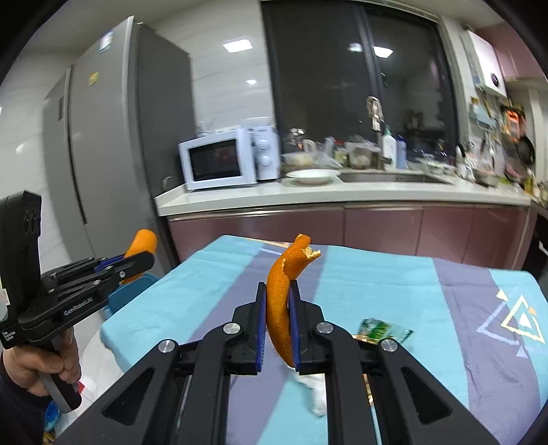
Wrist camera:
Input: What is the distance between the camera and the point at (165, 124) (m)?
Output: 0.870 m.
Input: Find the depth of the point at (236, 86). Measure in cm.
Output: 107.9 cm.
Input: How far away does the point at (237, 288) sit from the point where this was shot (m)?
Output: 0.393 m.
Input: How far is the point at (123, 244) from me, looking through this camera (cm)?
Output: 84.0 cm.
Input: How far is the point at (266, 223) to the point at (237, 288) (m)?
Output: 0.403 m.
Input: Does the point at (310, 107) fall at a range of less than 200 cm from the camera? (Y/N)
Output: Y.
